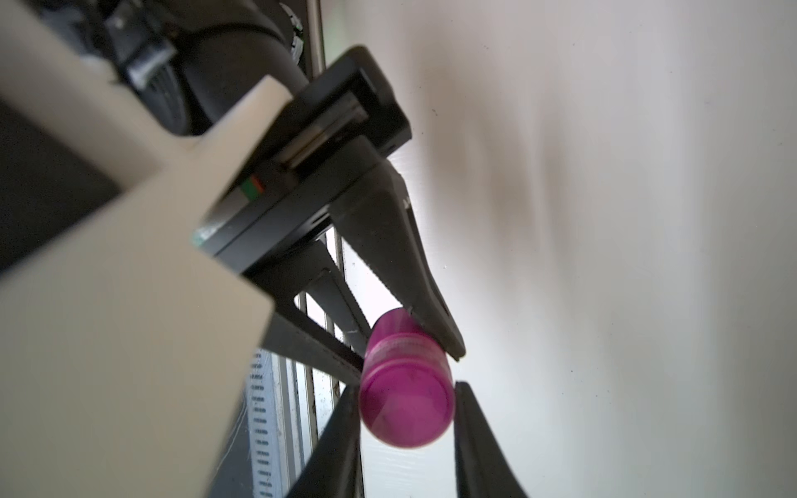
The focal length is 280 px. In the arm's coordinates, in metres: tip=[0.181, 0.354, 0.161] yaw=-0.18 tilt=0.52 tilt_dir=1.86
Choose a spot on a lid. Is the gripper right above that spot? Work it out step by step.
Lid: at (405, 408)
Spot straight below the gripper: (402, 405)
Gap right in the picture ≈ 0.002 m
Gap up in the picture ≈ 0.000 m
Picture right, in the arm's axes = (cos(yaw), sin(yaw)) = (cos(-0.18), sin(-0.18)) = (0.984, -0.179)
Picture up, in the arm's axes = (-sin(yaw), cos(yaw)) = (0.179, 0.984)
Move = gap right × picture right + gap up × picture up = 0.002 × (0.984, -0.179) + 0.000 × (0.179, 0.984) = (0.002, 0.000) m
Goal = tip + move = (0.181, 0.354) + (0.002, 0.000) = (0.183, 0.354) m
Length of the move = √(0.002² + 0.000²) = 0.002 m
Lined up (within 0.02 m)? 0.002 < 0.02, so yes
